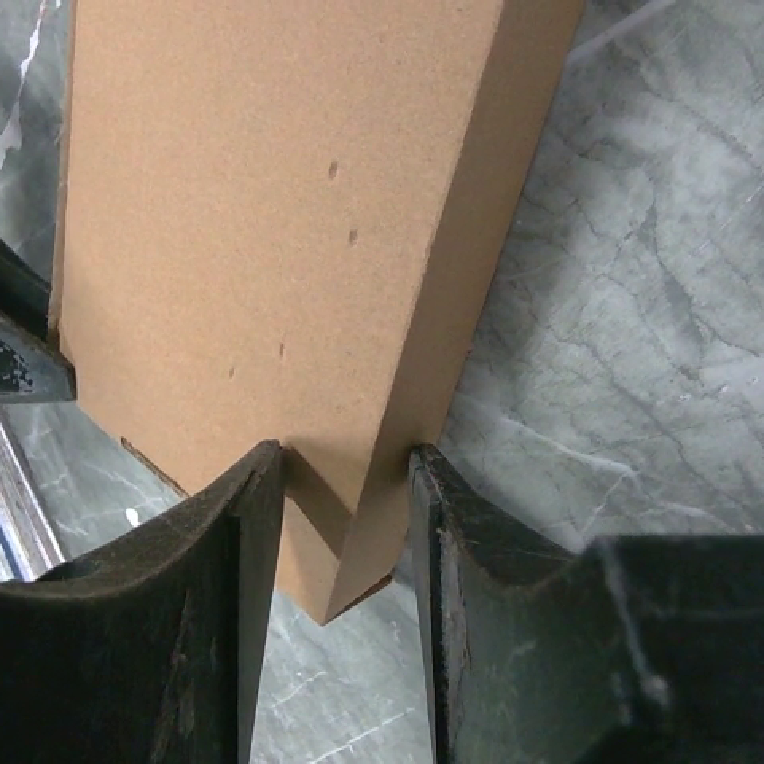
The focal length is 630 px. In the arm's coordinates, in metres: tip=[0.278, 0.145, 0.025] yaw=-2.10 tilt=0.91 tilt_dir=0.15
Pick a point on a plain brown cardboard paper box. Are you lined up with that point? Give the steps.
Plain brown cardboard paper box: at (293, 171)
Going straight down, the gripper lands at: (358, 448)
Gap right in the picture ≈ -0.006 m
Gap up in the picture ≈ 0.064 m
Picture right, in the arm's axes = (cos(yaw), sin(yaw)) = (cos(-2.10), sin(-2.10)) = (-0.505, -0.863)
Picture up, in the arm's axes = (-sin(yaw), cos(yaw)) = (0.863, -0.505)
Move = gap right · picture right + gap up · picture up = -0.006 · (-0.505, -0.863) + 0.064 · (0.863, -0.505) = (0.058, -0.027) m
New position = tip + move = (0.278, 0.145) + (0.058, -0.027) = (0.336, 0.118) m
Distance to move = √(0.058² + (-0.027)²) = 0.064 m
Lined up (within 0.02 m)? 0.064 ≥ 0.02, so no
